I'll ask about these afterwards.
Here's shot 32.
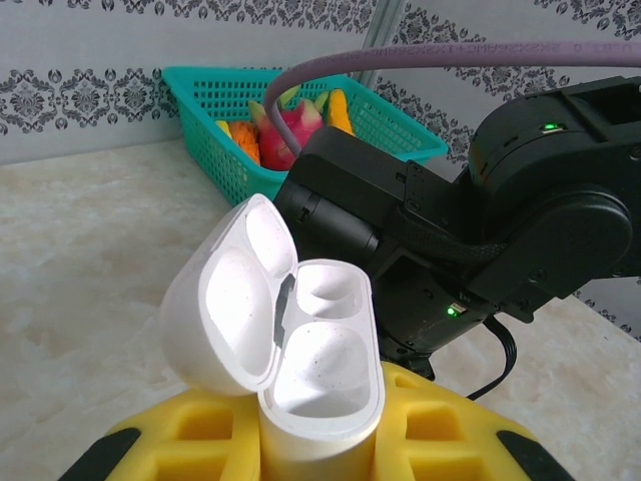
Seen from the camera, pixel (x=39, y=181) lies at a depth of 0.440m.
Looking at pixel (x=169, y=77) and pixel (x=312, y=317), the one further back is pixel (x=169, y=77).
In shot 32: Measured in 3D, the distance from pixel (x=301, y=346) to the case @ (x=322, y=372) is 0.006m.
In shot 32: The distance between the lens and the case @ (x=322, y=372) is 0.072m.
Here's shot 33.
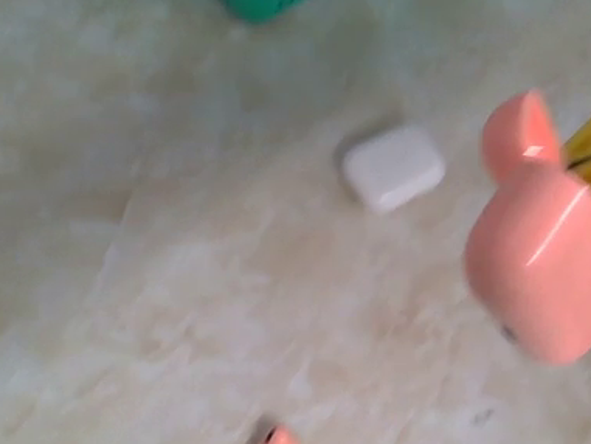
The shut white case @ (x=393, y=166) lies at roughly 0.363m from the camera.
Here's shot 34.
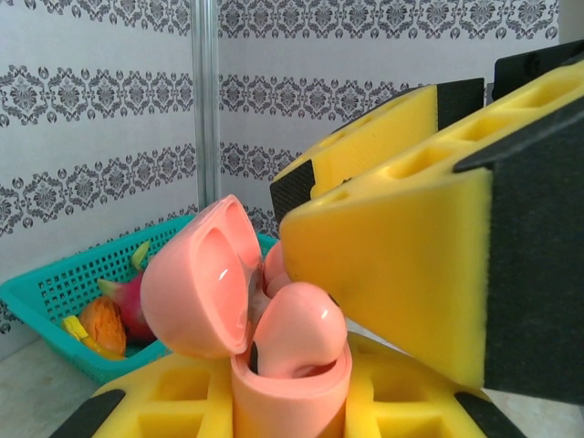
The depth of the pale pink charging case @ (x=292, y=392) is 0.055m.
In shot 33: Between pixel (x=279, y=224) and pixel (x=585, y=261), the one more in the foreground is pixel (x=585, y=261).
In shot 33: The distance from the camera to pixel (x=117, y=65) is 0.392m.
